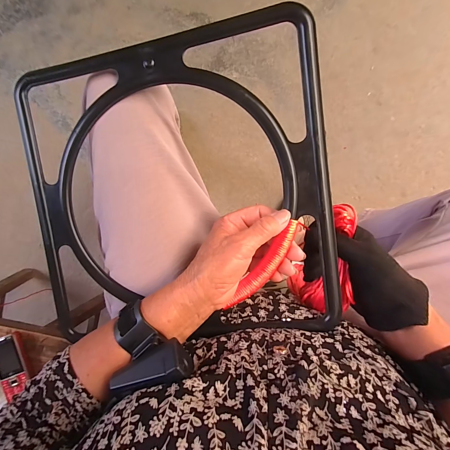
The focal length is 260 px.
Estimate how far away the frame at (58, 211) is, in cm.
28.5
